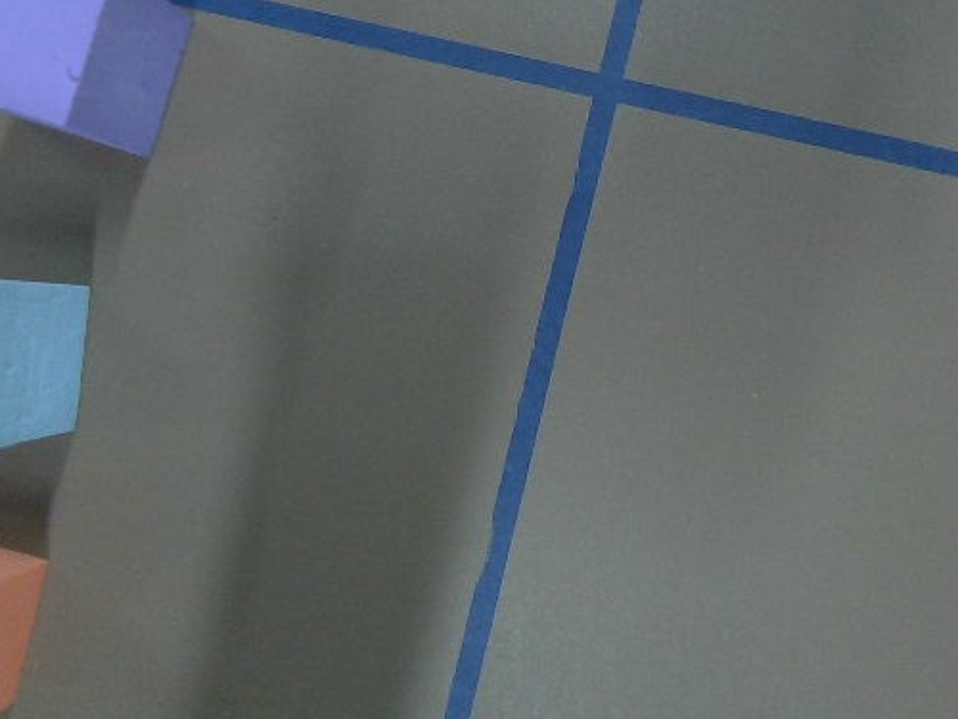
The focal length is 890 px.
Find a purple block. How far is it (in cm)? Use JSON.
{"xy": [60, 41], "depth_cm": 30.8}
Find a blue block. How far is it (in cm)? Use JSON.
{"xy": [12, 334], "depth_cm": 32.1}
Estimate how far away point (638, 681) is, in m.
0.36
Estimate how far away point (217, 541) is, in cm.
36.2
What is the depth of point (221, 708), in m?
0.36
